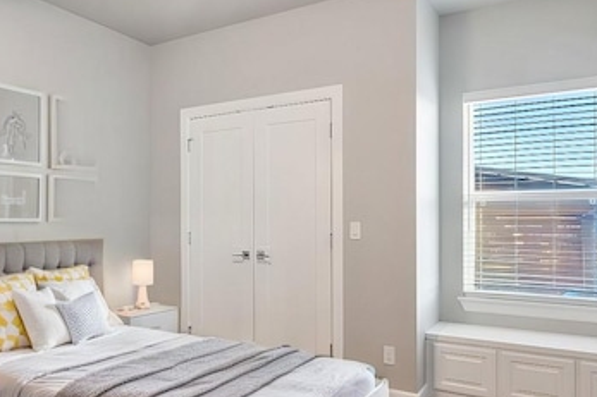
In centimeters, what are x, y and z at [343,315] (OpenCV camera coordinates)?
(30, 84, 395)

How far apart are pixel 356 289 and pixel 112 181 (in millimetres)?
2142

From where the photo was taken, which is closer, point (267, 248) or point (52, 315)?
point (52, 315)

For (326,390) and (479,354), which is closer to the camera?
(326,390)

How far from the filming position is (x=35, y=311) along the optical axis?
2815 mm

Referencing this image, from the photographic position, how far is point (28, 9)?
11.6ft

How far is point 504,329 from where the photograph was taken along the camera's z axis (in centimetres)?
424

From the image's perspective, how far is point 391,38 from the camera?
386cm

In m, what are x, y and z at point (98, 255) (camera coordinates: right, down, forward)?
(-1.58, 0.45, 4.03)

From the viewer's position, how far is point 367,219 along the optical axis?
154 inches

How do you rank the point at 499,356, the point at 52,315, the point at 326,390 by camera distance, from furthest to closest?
the point at 499,356 > the point at 52,315 > the point at 326,390

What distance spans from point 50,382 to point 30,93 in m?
2.17

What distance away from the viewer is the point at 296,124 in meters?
4.16

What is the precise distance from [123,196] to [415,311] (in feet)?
8.14

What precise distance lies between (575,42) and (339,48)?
158 cm

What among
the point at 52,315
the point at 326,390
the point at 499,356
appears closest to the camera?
the point at 326,390

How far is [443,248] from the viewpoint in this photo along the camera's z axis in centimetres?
444

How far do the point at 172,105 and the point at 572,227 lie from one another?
322 cm

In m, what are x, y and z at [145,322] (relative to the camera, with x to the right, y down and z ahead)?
(-1.18, 0.95, 3.95)

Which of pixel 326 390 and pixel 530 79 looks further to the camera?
pixel 530 79

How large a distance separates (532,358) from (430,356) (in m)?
0.62

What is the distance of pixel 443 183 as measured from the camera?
4451 millimetres

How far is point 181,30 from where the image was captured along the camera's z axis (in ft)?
14.6
